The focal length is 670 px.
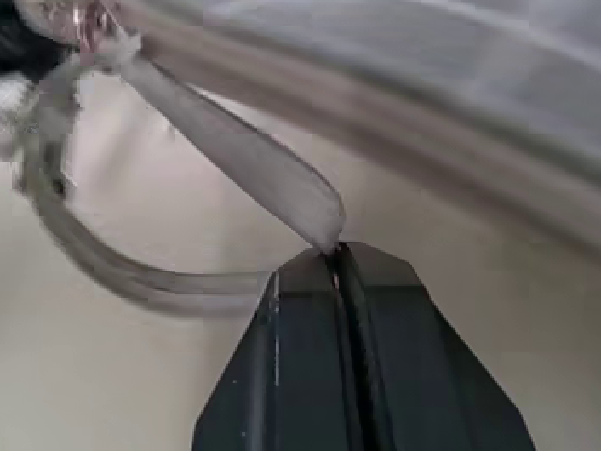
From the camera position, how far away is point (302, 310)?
0.07 metres

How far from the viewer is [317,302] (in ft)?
0.25

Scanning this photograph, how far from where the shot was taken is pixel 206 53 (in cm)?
9.9

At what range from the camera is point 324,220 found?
9.0cm

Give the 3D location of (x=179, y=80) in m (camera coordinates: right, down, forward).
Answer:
(-0.018, -0.022, 0.102)

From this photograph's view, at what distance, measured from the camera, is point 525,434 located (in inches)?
2.53

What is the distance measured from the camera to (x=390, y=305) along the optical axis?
0.245 ft

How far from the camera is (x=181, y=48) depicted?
0.10 meters

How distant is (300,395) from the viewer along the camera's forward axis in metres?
0.06

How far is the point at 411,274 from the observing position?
82 mm
